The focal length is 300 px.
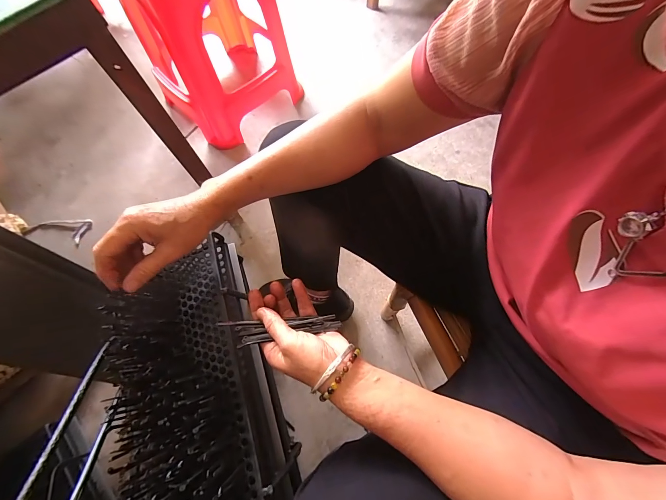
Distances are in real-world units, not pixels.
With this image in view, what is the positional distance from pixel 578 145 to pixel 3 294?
26.63 inches

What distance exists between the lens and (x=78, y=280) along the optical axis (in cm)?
47.7

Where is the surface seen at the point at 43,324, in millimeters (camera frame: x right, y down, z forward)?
(-451, 117, 467)

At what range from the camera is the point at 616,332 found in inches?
8.29

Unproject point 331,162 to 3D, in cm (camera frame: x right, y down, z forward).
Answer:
(-0.2, -10.2, 34.8)

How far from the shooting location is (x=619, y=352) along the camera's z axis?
210 mm

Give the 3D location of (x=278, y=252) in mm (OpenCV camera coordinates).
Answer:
(-157, 8, 850)

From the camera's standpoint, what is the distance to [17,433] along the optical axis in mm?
712

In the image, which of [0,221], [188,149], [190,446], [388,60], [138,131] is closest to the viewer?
[190,446]

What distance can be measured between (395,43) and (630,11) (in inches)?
50.20

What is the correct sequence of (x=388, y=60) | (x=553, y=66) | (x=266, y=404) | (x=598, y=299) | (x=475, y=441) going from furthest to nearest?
1. (x=388, y=60)
2. (x=266, y=404)
3. (x=475, y=441)
4. (x=598, y=299)
5. (x=553, y=66)

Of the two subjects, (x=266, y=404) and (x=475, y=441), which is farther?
(x=266, y=404)

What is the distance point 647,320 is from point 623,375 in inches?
1.82

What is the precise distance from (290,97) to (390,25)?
1.916ft

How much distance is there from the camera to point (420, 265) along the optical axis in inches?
18.40

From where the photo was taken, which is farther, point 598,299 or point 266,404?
point 266,404

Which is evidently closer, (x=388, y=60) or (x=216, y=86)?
(x=216, y=86)

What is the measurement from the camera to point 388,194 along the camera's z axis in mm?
446

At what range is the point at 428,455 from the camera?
25.8cm

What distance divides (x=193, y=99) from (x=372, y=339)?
2.864ft

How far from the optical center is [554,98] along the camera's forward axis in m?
0.202

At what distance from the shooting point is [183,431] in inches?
11.45

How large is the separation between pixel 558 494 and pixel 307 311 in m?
0.261
